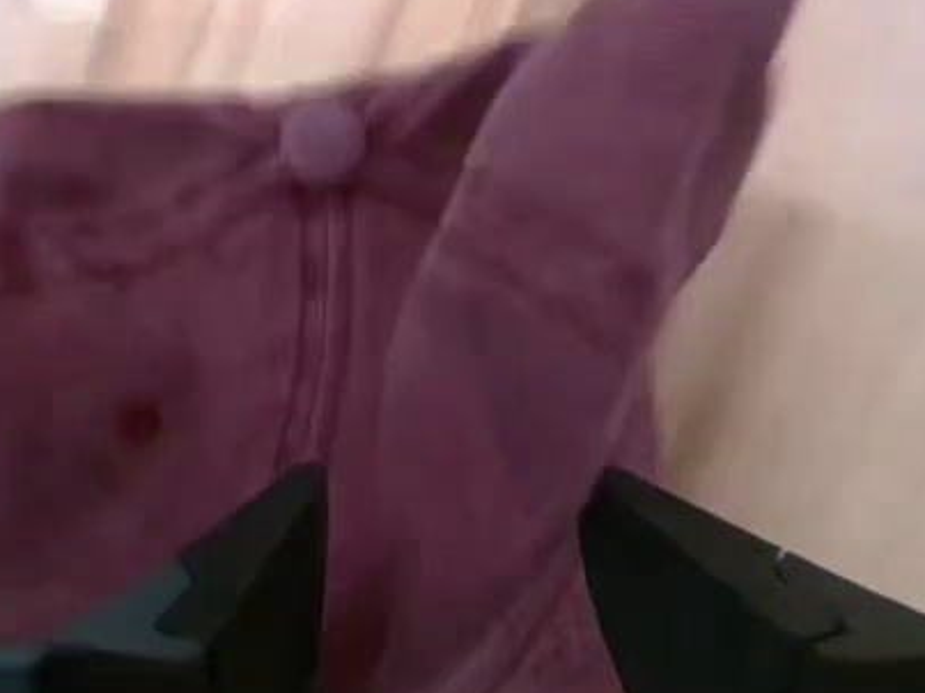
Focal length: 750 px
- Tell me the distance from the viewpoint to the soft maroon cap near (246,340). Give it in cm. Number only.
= 14.4
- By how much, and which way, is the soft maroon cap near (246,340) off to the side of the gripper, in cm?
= left by 3.8
